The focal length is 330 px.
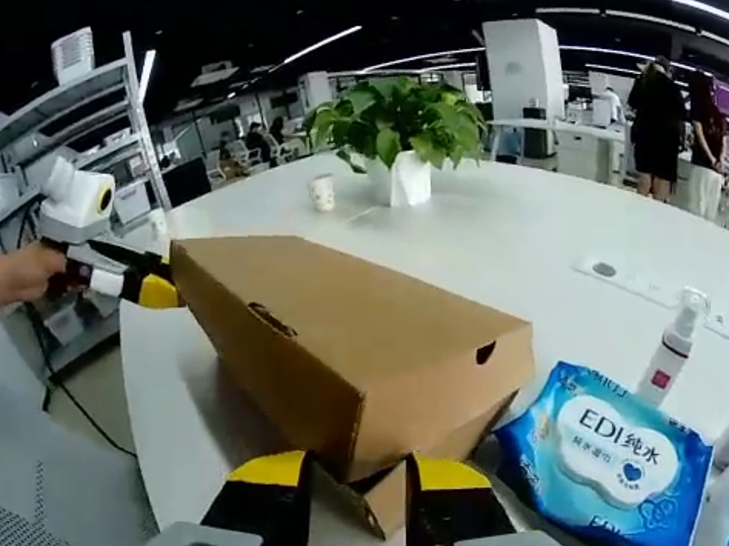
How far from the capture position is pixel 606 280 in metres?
0.368

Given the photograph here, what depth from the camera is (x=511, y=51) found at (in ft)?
13.235

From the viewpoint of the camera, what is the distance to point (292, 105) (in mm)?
6191

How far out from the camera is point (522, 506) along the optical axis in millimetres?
161

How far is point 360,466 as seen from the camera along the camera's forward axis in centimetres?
9.5

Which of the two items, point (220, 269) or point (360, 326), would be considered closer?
point (360, 326)

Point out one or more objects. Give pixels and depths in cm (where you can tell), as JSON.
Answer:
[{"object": "blue wipes pack", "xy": [608, 468], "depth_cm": 13.7}, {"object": "pump bottle", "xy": [669, 345]}]

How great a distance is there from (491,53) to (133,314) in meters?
5.966

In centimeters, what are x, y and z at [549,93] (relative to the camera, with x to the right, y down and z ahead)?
(294.4, -295.5, 401.3)

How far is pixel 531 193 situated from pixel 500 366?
2.403 feet

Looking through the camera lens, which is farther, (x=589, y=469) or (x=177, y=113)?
(x=177, y=113)

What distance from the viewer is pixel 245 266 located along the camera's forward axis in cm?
20.4

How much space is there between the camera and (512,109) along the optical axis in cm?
451.3

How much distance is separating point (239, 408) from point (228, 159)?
5.735 meters

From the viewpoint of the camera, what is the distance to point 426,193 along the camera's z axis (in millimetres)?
733

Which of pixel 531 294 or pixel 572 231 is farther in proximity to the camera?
pixel 572 231

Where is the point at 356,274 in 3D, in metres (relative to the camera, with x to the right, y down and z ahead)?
(-0.005, 0.001, 0.210)

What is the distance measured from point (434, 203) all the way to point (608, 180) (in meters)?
3.063
